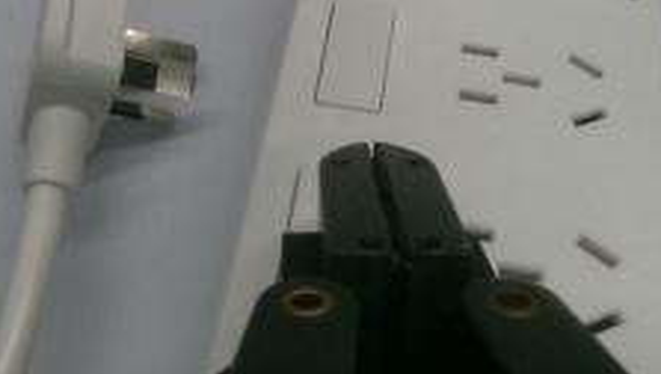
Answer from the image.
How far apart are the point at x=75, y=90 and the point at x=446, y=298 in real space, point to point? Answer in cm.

That's roughly 8.5 centimeters.

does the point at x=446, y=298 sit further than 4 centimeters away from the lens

yes

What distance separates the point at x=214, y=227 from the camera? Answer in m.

Its depth is about 0.143 meters.

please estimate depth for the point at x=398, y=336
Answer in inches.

It's about 3.1 inches away.

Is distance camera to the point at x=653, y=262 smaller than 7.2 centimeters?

no

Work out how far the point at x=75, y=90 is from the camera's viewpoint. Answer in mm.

Maybe 124 millimeters.

